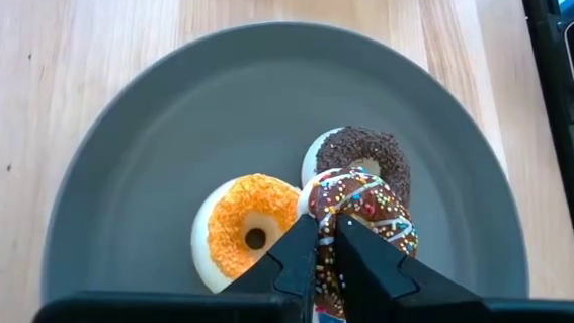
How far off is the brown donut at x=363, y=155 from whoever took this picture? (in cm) about 14.6 cm
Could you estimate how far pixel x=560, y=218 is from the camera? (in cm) about 22.1 cm
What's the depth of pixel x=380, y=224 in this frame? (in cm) about 11.1 cm
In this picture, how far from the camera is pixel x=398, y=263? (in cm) about 6.9 cm
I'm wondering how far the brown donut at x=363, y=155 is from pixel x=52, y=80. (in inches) about 5.5 in
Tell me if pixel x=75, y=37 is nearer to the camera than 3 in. no
